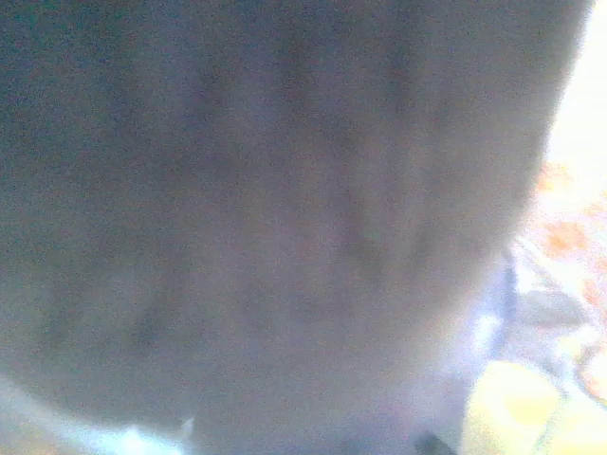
the spot at pixel (606, 215) camera range (centimeters) = 43.9
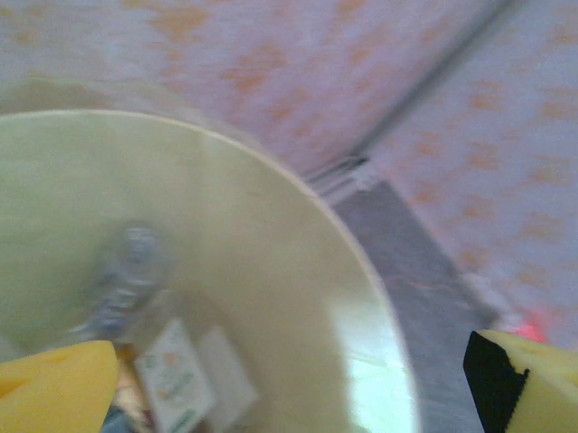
the spot at pixel (82, 230) camera range (centimeters) = 24.1
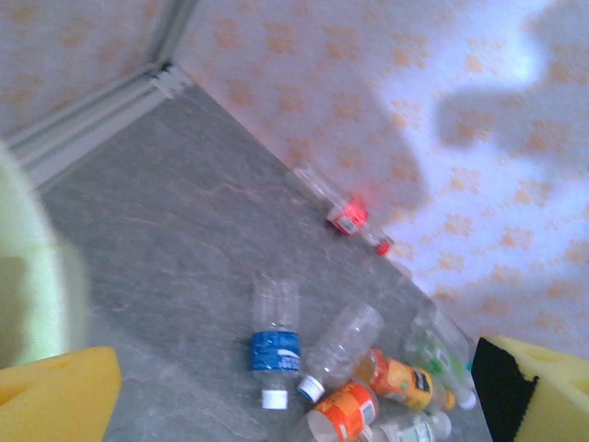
the spot at pixel (408, 354) camera range (centimeters) = 64.2
